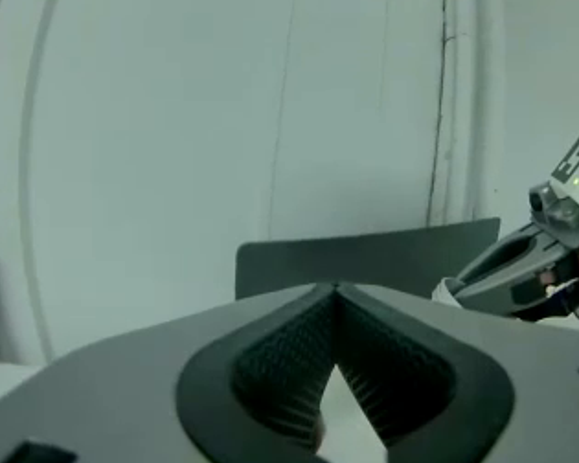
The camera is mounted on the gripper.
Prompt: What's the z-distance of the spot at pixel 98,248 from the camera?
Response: About 49.8 centimetres

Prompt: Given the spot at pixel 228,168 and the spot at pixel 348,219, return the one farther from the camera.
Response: The spot at pixel 348,219

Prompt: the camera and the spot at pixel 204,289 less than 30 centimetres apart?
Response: No

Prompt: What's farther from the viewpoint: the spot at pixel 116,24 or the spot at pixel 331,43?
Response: The spot at pixel 331,43

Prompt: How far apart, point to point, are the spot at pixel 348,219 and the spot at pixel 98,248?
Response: About 55.8 centimetres

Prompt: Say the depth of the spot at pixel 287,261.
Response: About 53.8 centimetres

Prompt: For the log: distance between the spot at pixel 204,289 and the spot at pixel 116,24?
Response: About 54.8 centimetres

